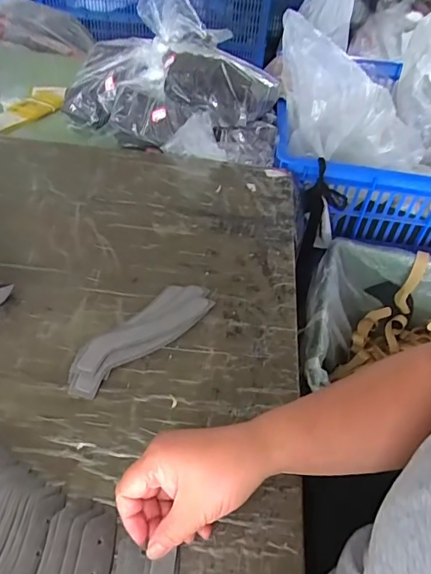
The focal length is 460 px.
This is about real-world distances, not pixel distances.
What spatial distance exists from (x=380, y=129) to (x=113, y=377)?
514 mm

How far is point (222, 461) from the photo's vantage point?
337 mm

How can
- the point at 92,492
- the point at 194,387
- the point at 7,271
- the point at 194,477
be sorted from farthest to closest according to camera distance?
the point at 7,271 → the point at 194,387 → the point at 92,492 → the point at 194,477

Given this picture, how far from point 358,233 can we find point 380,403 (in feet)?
1.600

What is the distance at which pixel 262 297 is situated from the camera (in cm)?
54.7

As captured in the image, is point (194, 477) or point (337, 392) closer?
point (194, 477)

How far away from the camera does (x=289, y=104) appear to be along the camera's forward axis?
79.0 centimetres

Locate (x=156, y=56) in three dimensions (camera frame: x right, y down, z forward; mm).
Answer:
(-107, -422, 843)

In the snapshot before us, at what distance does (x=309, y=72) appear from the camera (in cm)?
66.3

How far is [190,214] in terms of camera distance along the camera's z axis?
0.649 metres

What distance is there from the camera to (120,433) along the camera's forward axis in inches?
16.68

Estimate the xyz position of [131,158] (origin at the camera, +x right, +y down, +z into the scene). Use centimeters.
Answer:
(-13.2, -20.2, 72.6)

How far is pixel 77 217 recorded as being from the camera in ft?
2.077

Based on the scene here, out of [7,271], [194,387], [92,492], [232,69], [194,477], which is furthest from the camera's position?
[232,69]

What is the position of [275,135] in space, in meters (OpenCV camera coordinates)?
(0.097, -0.244, 0.742)

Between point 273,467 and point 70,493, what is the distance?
0.174 metres

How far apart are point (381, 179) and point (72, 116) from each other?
57.3 centimetres

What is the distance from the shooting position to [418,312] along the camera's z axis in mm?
809

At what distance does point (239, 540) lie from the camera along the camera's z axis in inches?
14.44

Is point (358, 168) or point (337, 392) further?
point (358, 168)

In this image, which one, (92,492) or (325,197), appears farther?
(325,197)

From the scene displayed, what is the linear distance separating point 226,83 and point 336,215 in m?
0.278

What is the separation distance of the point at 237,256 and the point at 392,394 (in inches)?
10.89
